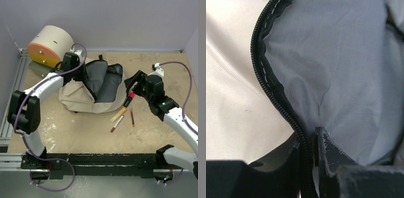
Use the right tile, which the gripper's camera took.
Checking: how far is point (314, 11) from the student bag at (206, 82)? 15.7 centimetres
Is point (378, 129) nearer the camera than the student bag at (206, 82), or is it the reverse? the student bag at (206, 82)
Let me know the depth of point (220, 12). 22.9 centimetres
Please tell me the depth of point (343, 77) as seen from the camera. 23.1 centimetres
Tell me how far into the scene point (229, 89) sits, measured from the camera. 23.6 centimetres
